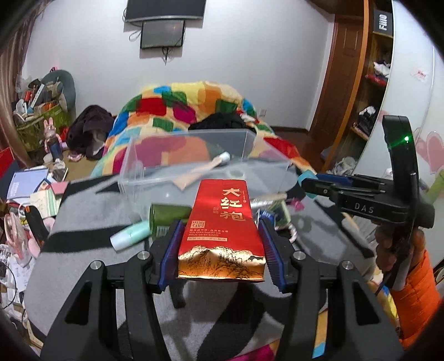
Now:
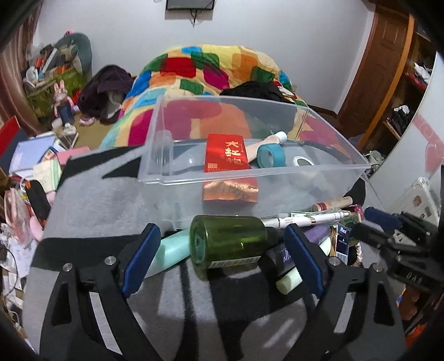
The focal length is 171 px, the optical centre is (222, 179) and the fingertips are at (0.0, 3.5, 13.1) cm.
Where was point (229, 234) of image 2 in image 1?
[167, 209]
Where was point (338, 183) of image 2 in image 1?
[270, 181]
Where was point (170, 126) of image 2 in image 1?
[143, 158]
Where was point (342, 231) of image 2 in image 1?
[265, 215]
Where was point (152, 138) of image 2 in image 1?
[126, 165]
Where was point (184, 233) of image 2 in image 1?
[146, 220]
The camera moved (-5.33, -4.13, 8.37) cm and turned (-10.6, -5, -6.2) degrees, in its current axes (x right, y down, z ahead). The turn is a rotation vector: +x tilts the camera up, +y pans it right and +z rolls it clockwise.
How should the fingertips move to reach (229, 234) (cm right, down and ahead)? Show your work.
In image 1: (167, 209)
Lens distortion: small
Corrected for the turn = (167, 209) rotated by (10.6, 5, 6.2) degrees = (182, 172)
Parallax in y = 172 - 234 = -62 px
Pixels from centre = 172 - 179 = -7 px
Depth = (focal length * move down - pixels from centre * move ahead) / parallax = (171 * (-4.13) - (-7) * 8.37) / (-62) = (-706.23 - (-58.59)) / (-62) = -647.64 / (-62) = 10.4 cm
Right of the camera: about 0.5 cm
Down from the camera: about 3.5 cm
Offset = (right, down, depth) - fingertips = (0.5, 3.5, 10.4) - (0.0, 3.5, 13.1) = (0.5, 0.0, -2.7) cm
Between the fingers? maybe
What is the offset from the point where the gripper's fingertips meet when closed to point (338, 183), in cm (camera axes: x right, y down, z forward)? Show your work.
In image 1: (270, 181)
Lens distortion: too large to triangulate
Depth by eye: about 16.6 cm
Right of the camera: about 13.7 cm
Down from the camera: about 0.6 cm
Offset = (right, down, depth) - fingertips = (13.7, 0.6, 16.6) - (0.0, 3.5, 13.1) = (13.7, -2.9, 3.5) cm
Between the fingers? no
